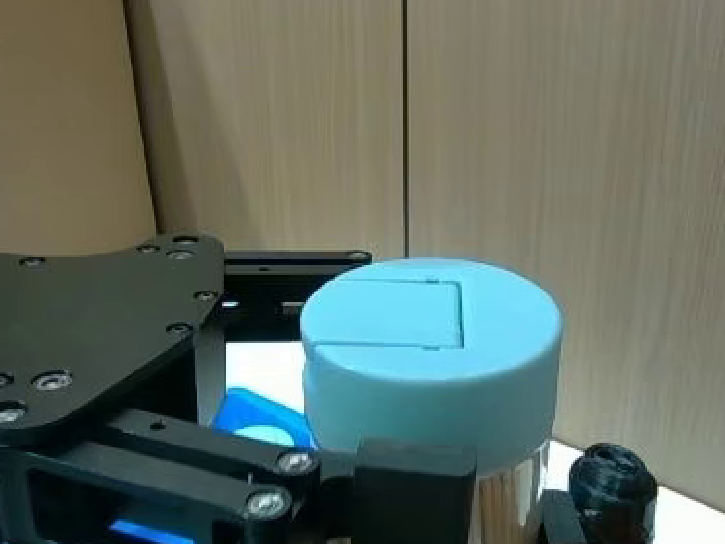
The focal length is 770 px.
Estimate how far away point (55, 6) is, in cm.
75.3
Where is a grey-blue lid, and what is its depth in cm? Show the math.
Location: (429, 351)
Endpoints: (304, 352), (556, 375)
Size in the image = √((556 − 304)² + (375 − 352)²) = 253 px
True size ≈ 4.2 cm
Depth = focal length × true size / size in the image = 770 × 4.2 / 253 = 12.8 cm
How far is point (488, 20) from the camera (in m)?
0.556
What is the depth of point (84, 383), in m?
0.121
